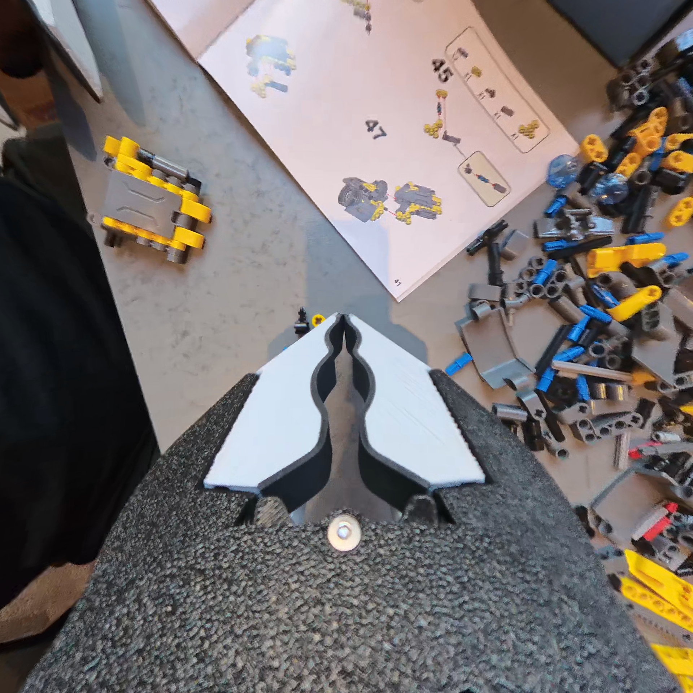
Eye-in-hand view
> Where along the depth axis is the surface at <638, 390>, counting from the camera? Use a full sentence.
The estimated depth of the surface at <638, 390> from the camera is 15.9 centimeters.
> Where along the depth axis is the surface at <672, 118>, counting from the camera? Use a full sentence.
The estimated depth of the surface at <672, 118> from the camera is 14.7 centimeters.
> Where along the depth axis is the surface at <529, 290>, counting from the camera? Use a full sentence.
The estimated depth of the surface at <529, 290> from the camera is 15.5 centimeters.
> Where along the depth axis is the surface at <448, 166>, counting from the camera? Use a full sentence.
The estimated depth of the surface at <448, 166> from the camera is 16.1 centimeters.
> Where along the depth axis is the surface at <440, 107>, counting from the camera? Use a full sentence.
The estimated depth of the surface at <440, 107> from the camera is 15.9 centimeters.
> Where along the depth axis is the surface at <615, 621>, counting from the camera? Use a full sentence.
The estimated depth of the surface at <615, 621> from the camera is 4.5 centimeters.
